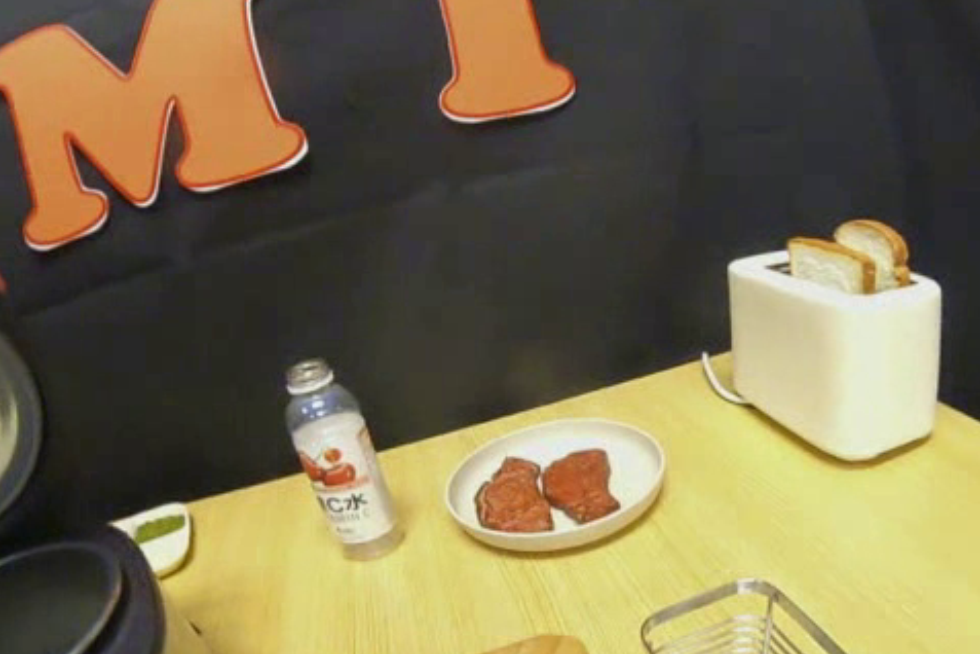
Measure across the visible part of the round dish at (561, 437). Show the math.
True size ≈ 20.2 cm
Edge pixels: (450, 509), (664, 462)
Size in pixels = sqrt((664 - 450)^2 + (509 - 462)^2) = 219 px
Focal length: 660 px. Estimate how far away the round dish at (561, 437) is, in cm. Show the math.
Distance = focal length * true size / size in pixels = 660 * 20.2 / 219 = 60.9 cm
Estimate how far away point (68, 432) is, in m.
0.736
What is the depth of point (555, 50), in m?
0.650
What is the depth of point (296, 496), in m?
0.717
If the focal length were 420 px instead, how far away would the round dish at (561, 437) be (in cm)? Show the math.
Distance = focal length * true size / size in pixels = 420 * 20.2 / 219 = 38.7 cm
